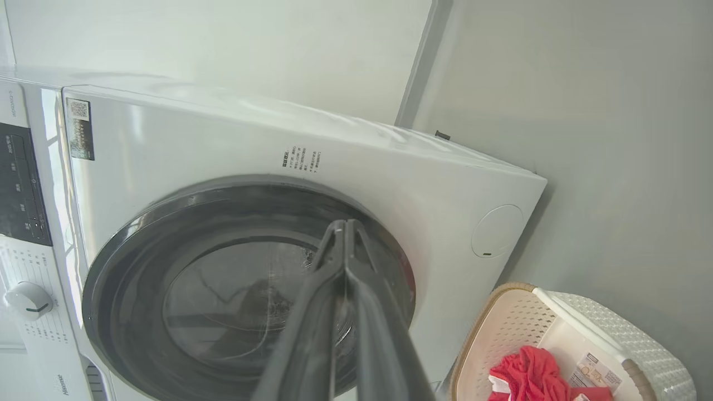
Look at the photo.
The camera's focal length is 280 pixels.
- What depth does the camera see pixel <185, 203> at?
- Roughly 34.6cm
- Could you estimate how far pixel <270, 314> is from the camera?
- Roughly 51.4cm
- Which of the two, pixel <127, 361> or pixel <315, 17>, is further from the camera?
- Pixel <315, 17>
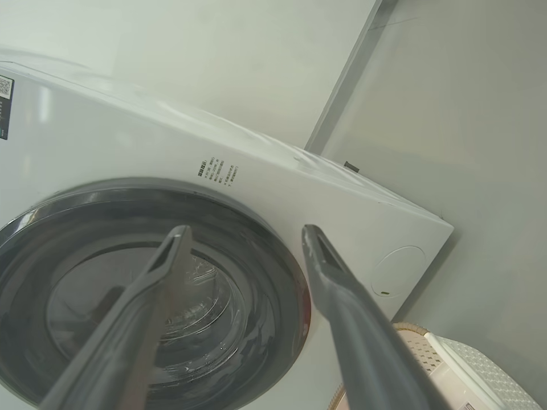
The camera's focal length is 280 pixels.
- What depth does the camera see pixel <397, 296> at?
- Roughly 55.4cm
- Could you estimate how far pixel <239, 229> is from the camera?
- Roughly 39.2cm
